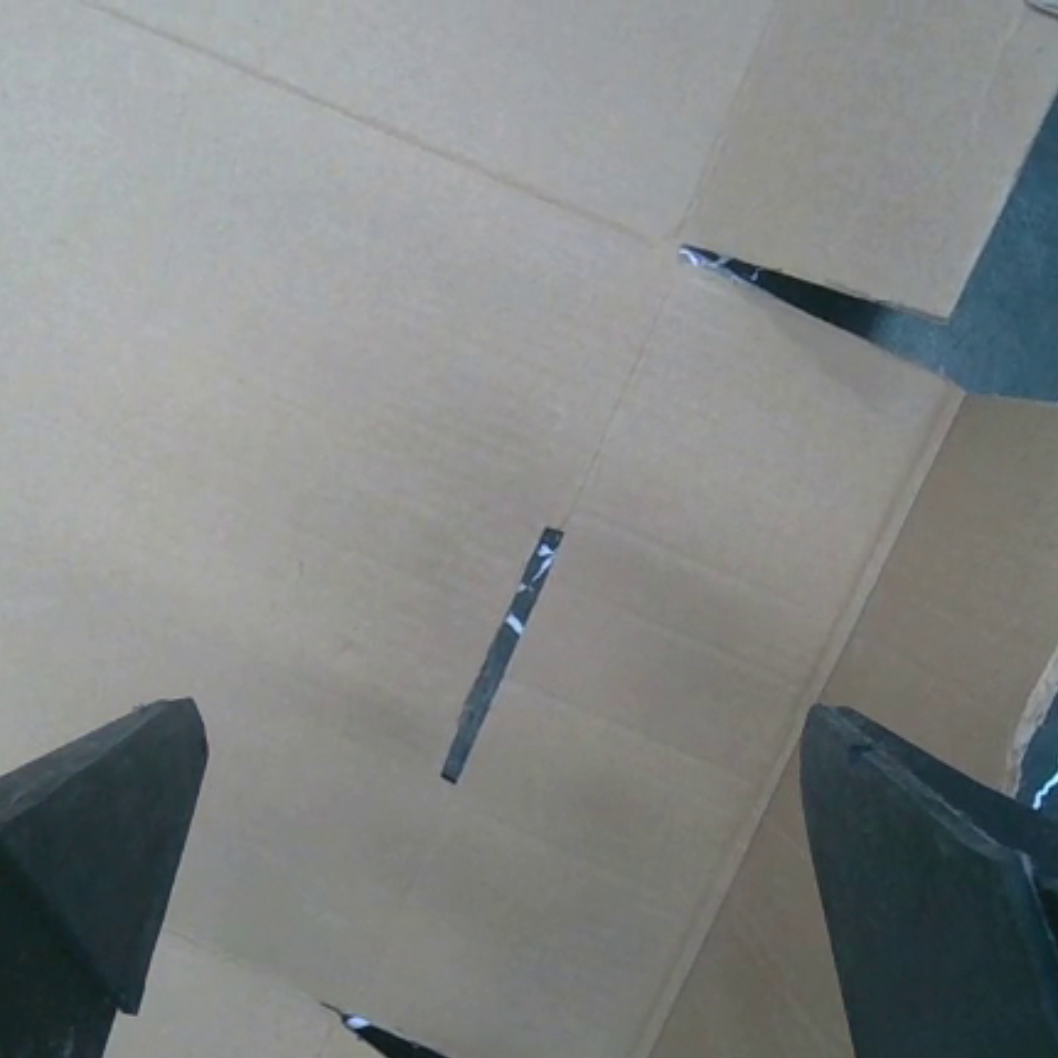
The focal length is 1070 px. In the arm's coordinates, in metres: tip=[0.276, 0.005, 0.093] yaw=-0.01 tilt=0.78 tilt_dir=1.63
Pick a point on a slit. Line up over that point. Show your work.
Slit: pixel (478, 702)
Where the gripper would land: (529, 648)
Gap right in the image ≈ -0.012 m
Gap up in the image ≈ -0.011 m
Image right, in the arm's axes = (cos(yaw), sin(yaw)) = (cos(-0.01), sin(-0.01)) = (1.000, -0.010)
Image up, in the arm's axes = (-sin(yaw), cos(yaw)) = (0.010, 1.000)
Move = gap right × image right + gap up × image up = -0.012 × (1.000, -0.010) + (-0.011) × (0.010, 1.000) = (-0.012, -0.011) m
Goal = tip + move = (0.276, 0.005) + (-0.012, -0.011) = (0.264, -0.006) m
Length of the move = √((-0.012)² + (-0.011)²) = 0.016 m
Lined up to begin with (within 0.02 m)? 0.016 < 0.02, so yes
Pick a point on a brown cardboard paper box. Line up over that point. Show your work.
Brown cardboard paper box: pixel (92, 350)
Where the gripper would land: (529, 648)
Gap right in the image ≈ -0.093 m
Gap up in the image ≈ 0.063 m
Image right, in the arm's axes = (cos(yaw), sin(yaw)) = (cos(-0.01), sin(-0.01)) = (1.000, -0.010)
Image up, in the arm's axes = (-sin(yaw), cos(yaw)) = (0.010, 1.000)
Move = gap right × image right + gap up × image up = -0.093 × (1.000, -0.010) + 0.063 × (0.010, 1.000) = (-0.092, 0.064) m
Goal = tip + move = (0.276, 0.005) + (-0.092, 0.064) = (0.184, 0.069) m
Length of the move = √((-0.092)² + 0.064²) = 0.112 m
Lined up to begin with (within 0.02 m)? 0.112 ≥ 0.02, so no
